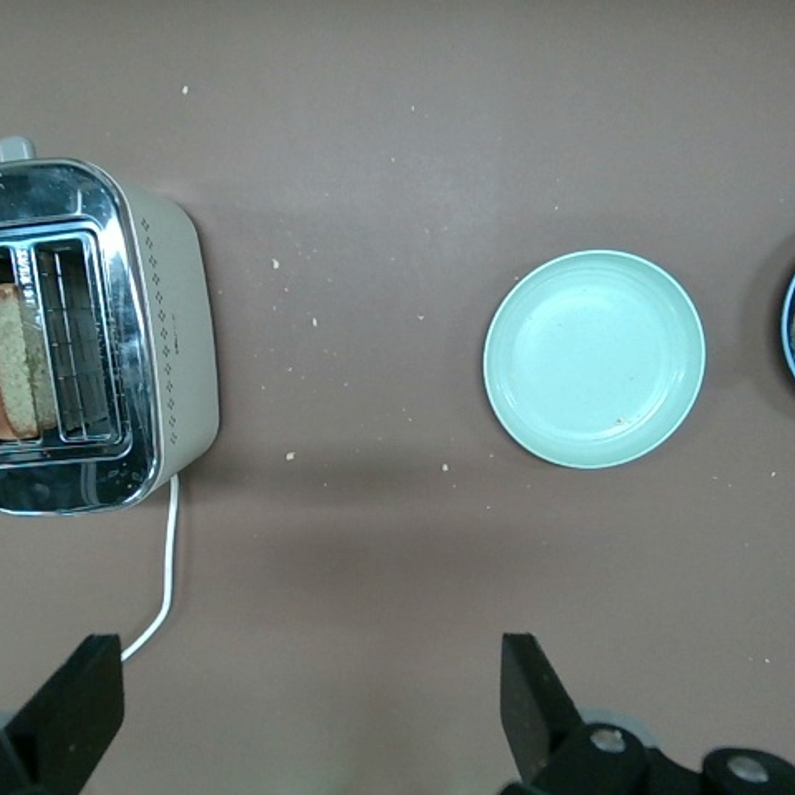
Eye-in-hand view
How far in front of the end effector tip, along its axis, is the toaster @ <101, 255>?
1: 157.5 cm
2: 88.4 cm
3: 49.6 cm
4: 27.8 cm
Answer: 4: 27.8 cm
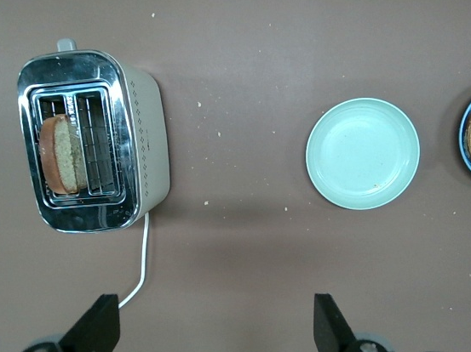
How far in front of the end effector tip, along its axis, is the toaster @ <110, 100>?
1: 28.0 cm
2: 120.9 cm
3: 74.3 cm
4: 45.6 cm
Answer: 1: 28.0 cm
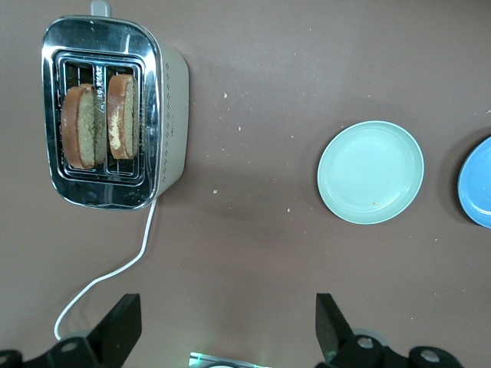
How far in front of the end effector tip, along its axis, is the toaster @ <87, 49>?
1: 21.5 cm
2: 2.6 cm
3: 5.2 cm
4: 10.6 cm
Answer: 1: 21.5 cm
